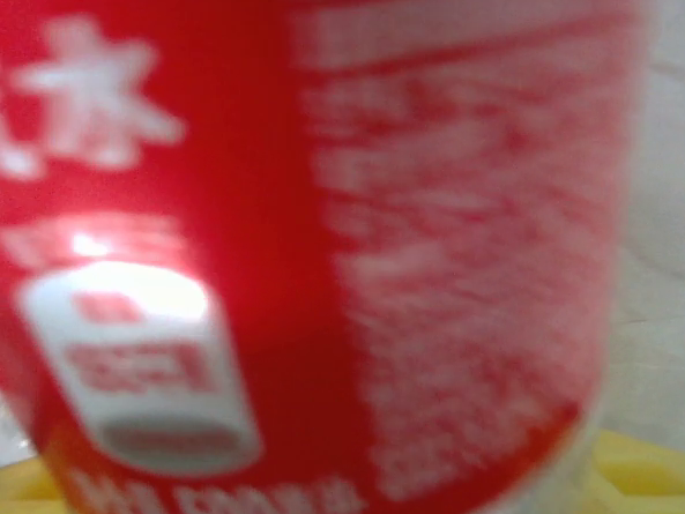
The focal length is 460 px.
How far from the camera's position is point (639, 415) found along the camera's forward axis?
86 mm

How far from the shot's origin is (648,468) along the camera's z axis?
68mm

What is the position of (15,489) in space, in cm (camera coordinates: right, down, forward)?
(-4.5, 3.2, 6.2)

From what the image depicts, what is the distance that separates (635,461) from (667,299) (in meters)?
0.027

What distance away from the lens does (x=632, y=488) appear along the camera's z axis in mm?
70

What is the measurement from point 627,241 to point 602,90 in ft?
0.081

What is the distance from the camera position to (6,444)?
0.508 ft

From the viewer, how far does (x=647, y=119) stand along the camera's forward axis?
6.5 centimetres

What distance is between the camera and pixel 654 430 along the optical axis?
8.7 cm

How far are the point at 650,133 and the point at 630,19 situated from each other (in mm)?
16

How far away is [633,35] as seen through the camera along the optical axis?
2.39 inches

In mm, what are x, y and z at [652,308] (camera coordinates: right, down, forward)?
(53, 9, 77)

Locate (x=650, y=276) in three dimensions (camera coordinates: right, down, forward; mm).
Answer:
(51, 3, 74)

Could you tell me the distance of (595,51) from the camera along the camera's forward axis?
0.062 m

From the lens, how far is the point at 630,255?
0.074 m
